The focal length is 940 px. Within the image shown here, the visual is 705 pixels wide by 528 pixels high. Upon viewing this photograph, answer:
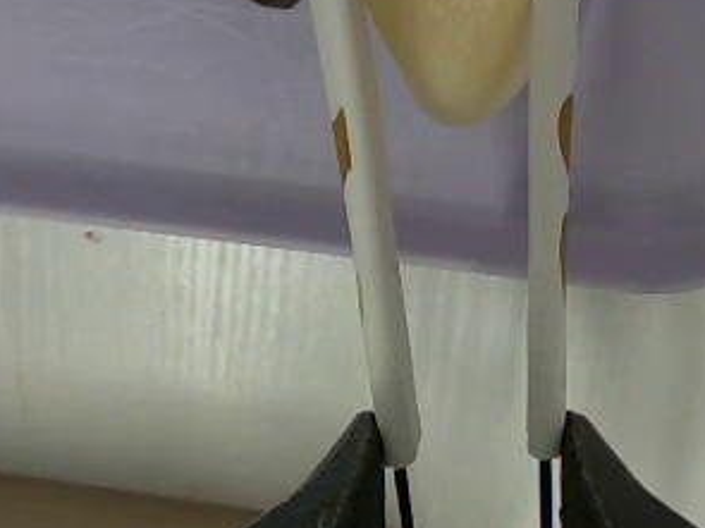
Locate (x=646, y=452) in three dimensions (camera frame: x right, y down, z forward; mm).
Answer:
(67, 43, 203)

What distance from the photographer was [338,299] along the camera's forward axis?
0.671 feet

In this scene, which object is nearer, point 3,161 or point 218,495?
point 3,161

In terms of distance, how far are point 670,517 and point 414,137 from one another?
0.105 meters

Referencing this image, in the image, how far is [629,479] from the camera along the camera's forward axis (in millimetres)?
111

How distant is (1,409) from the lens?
0.233 metres

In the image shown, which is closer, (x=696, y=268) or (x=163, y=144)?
(x=696, y=268)

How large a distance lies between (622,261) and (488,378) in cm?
4.3

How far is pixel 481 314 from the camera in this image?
7.82 inches

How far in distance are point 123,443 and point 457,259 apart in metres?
0.099

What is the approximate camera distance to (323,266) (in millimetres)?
202

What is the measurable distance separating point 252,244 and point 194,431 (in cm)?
5.7

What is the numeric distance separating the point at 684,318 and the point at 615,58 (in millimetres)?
57

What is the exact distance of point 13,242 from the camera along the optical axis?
8.47 inches

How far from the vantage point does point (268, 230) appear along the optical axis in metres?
0.191

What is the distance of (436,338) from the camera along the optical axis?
20.3 cm

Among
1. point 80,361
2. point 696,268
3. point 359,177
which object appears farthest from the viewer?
point 80,361

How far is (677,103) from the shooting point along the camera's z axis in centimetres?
17.2

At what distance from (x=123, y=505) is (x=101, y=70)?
0.102 meters

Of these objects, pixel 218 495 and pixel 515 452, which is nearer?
pixel 515 452

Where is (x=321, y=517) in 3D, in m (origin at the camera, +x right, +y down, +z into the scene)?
(-0.003, 0.028, 0.103)

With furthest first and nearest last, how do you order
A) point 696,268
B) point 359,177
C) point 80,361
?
point 80,361
point 696,268
point 359,177

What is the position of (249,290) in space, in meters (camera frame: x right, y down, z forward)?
(-0.022, 0.006, 0.208)
